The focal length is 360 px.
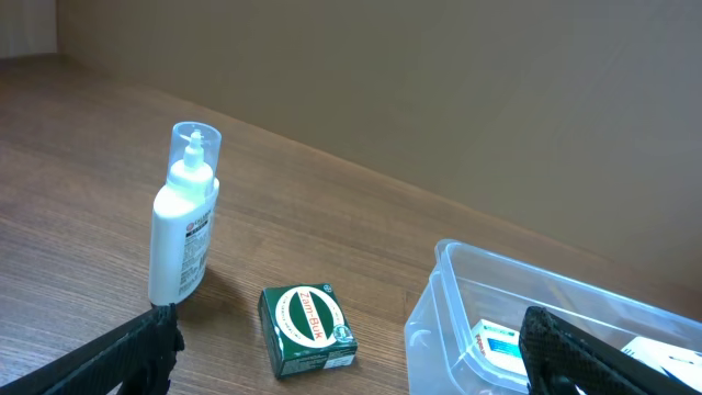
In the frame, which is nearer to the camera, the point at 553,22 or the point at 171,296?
the point at 171,296

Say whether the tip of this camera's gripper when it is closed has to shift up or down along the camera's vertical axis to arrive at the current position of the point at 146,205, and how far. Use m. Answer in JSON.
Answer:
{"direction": "up", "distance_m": 0.026}

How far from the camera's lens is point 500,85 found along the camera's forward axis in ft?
1.780

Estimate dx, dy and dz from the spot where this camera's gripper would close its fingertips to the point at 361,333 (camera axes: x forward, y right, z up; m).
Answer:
(0.221, 0.009, -0.086)

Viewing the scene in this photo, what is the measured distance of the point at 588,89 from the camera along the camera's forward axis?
531 millimetres

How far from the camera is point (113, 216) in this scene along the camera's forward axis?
330 mm

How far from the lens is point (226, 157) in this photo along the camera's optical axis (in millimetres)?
496

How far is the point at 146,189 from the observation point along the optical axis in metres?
0.380

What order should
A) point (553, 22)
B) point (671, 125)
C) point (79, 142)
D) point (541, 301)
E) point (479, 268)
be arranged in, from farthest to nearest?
point (671, 125) → point (553, 22) → point (79, 142) → point (541, 301) → point (479, 268)

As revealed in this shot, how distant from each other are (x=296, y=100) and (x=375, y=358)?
43.0 centimetres

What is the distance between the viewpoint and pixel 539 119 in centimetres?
56.0

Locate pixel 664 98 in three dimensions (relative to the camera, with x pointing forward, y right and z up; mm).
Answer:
(525, 465, 149)

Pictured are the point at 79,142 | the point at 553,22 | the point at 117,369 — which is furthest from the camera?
the point at 553,22

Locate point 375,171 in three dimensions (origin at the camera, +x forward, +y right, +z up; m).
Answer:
(0.629, 0.042, 0.047)

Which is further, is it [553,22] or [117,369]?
[553,22]

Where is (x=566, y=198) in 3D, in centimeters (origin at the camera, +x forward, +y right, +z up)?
(61.6, 37.4, 0.1)

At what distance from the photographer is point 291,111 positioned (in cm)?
59.9

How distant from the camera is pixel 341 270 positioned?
1.240ft

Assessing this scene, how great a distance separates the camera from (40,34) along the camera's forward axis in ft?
1.813

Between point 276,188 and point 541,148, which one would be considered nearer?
point 276,188

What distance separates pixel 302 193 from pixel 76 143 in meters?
0.267

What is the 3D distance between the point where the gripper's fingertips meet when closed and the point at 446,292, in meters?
0.167

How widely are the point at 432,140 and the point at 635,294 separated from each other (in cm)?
41.7

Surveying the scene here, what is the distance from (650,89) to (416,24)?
361mm

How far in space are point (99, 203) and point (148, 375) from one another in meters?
0.322

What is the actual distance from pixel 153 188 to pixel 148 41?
0.324 m

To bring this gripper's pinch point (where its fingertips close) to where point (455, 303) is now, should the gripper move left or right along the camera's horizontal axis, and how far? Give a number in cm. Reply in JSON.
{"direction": "right", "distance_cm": 6.9}
